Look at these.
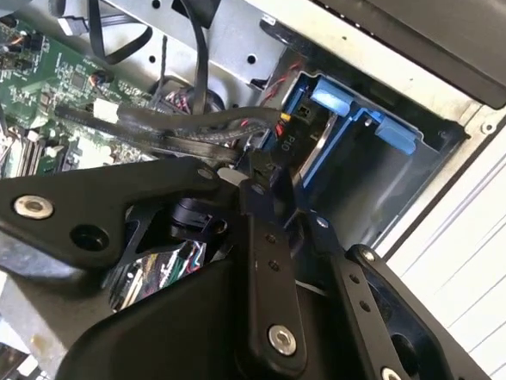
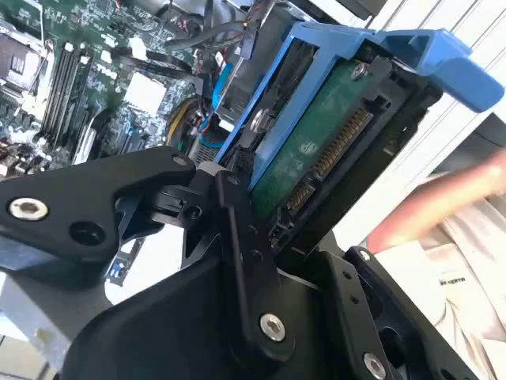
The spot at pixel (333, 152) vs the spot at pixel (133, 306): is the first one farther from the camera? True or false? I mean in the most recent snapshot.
true
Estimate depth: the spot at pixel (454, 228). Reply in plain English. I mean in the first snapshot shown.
It's about 0.312 m away.
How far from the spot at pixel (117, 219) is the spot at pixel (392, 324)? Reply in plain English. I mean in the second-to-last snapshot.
Approximately 0.081 m.
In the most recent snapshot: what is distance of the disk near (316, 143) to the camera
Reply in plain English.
Its depth is about 0.099 m.
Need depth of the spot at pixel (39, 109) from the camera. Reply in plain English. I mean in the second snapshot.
About 0.426 m from the camera.
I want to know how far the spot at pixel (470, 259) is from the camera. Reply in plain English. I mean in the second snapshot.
It's roughly 0.635 m from the lens.
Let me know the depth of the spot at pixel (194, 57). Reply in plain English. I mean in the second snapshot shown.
0.398 m from the camera.
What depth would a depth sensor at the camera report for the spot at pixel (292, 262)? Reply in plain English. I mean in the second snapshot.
0.108 m.
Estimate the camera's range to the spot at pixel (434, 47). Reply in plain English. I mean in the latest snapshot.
That's 0.071 m.
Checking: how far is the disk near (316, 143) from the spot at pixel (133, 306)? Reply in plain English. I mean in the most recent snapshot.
About 0.069 m apart.
